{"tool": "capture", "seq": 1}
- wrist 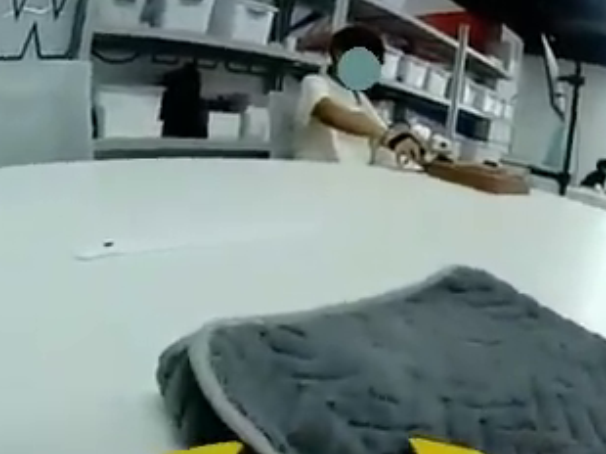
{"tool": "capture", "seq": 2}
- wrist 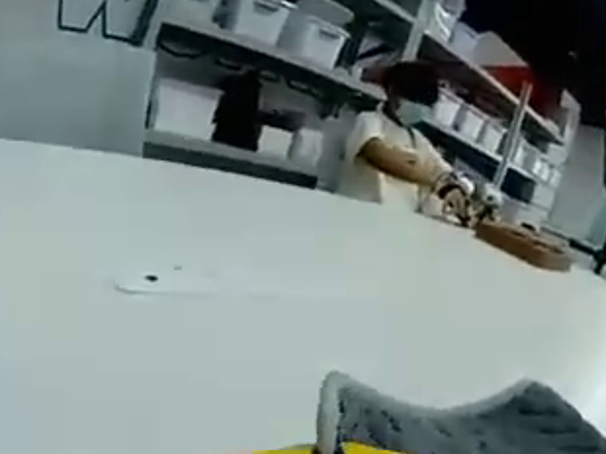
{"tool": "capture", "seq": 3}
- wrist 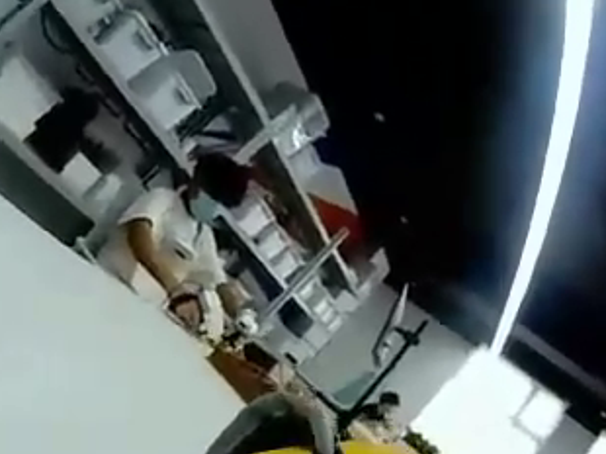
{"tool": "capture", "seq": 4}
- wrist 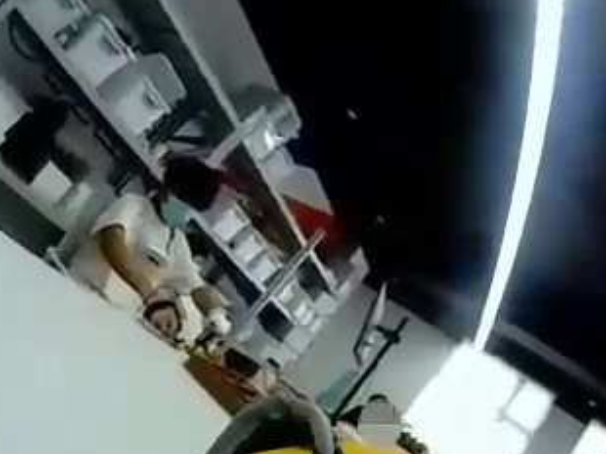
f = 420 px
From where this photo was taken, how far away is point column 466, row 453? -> 4294 mm
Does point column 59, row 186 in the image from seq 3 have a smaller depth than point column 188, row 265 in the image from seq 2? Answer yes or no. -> no
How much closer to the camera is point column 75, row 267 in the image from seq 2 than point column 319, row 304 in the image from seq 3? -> 3800 mm
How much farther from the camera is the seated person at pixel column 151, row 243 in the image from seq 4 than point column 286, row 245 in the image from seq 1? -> 1177 mm
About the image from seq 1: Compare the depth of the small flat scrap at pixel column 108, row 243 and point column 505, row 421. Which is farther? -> the small flat scrap at pixel column 108, row 243
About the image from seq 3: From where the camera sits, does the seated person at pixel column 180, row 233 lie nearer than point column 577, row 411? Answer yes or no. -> yes
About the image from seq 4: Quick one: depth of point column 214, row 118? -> 2673 mm
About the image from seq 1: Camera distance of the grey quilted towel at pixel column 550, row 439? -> 126 mm
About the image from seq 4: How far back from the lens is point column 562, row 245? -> 2716 mm
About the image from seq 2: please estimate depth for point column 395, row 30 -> 2604 mm
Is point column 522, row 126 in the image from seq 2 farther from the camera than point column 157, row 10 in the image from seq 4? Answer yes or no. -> yes
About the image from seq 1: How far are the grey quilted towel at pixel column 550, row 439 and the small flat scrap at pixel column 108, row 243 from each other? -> 357 mm
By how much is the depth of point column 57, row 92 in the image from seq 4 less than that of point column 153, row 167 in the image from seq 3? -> 688 mm
